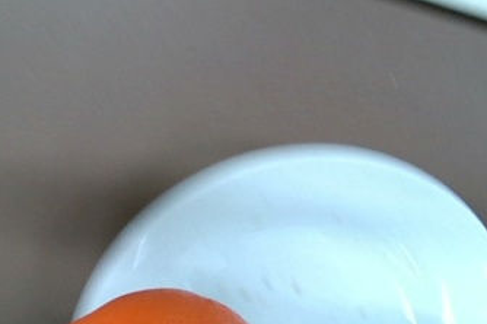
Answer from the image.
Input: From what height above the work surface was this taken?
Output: It's 27.2 centimeters up.
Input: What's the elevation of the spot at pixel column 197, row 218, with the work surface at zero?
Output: Its height is 1.6 centimeters.
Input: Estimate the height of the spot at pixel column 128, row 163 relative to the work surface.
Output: It's 0.0 centimeters up.
